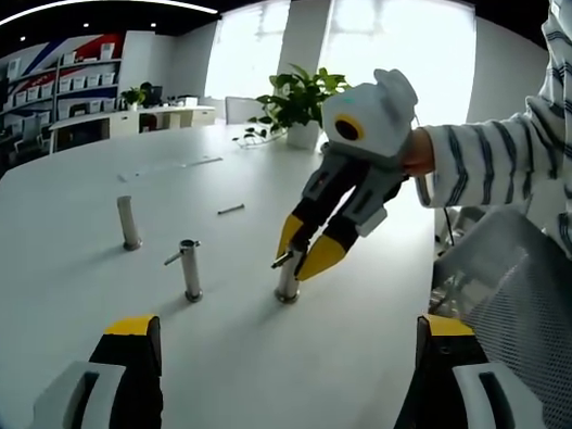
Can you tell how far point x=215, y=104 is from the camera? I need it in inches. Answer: The z-distance from the camera to point x=215, y=104 is 141 in.
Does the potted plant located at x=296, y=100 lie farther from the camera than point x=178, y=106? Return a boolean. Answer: False
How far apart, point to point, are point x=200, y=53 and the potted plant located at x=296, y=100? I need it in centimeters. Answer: From point x=200, y=53 to the potted plant located at x=296, y=100 it is 413 cm.
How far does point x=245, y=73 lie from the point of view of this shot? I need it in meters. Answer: Seen from the camera, point x=245, y=73 lies at a depth of 3.07 m.
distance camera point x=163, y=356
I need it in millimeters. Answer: The camera is separated from point x=163, y=356 by 138 mm.
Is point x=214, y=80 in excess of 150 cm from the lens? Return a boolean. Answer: True
